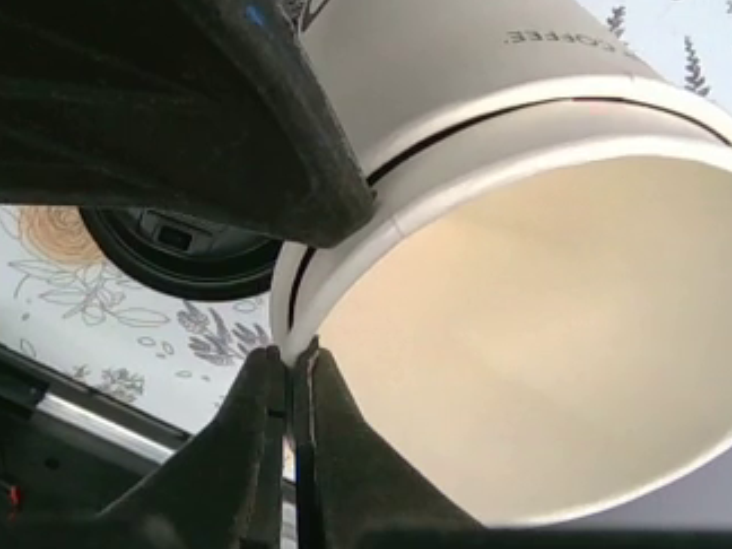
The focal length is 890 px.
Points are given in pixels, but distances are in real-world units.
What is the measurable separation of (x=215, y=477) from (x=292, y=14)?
23.4 centimetres

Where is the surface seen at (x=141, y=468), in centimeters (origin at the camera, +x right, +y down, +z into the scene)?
(-9.8, 8.4, 38.1)

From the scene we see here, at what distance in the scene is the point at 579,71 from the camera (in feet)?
0.418

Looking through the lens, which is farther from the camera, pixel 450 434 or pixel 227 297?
pixel 227 297

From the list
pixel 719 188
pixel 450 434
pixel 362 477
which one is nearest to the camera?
pixel 362 477

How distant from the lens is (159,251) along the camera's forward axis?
294mm

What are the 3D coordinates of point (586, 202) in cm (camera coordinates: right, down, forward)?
(4.5, -1.5, 18.6)

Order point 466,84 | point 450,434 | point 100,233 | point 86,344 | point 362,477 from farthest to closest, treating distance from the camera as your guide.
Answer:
point 86,344
point 100,233
point 450,434
point 466,84
point 362,477

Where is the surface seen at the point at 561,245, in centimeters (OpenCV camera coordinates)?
(4.2, -0.6, 19.3)

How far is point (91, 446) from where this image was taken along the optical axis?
0.371 metres

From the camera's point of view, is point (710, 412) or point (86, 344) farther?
point (86, 344)

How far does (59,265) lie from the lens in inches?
13.02

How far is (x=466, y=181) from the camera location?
117 millimetres

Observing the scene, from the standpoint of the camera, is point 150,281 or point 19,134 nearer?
point 19,134

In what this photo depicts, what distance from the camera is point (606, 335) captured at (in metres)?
0.188

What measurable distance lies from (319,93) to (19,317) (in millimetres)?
269

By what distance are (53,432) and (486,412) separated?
0.239 metres

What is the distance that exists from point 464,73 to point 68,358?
26.4cm

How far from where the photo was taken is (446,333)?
0.195 meters

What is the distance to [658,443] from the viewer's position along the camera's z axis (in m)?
0.178

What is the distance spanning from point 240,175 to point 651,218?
9.4cm

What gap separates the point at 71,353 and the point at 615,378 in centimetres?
23.6

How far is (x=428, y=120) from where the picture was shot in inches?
4.96
